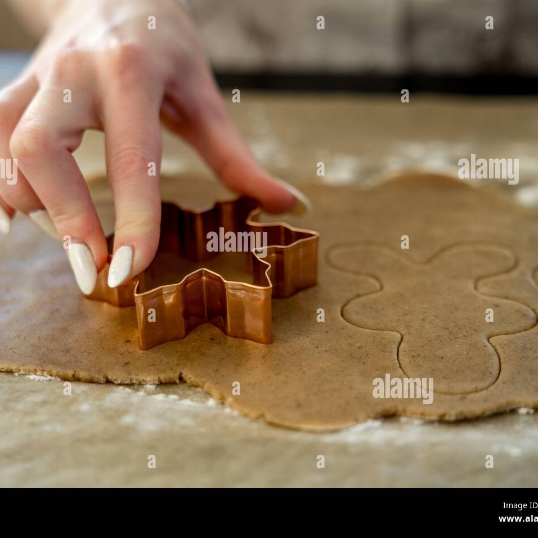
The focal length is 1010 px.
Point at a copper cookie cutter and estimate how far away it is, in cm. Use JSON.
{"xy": [210, 285], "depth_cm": 31.7}
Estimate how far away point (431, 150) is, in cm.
47.3
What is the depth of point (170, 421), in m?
0.29
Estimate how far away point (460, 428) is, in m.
0.29
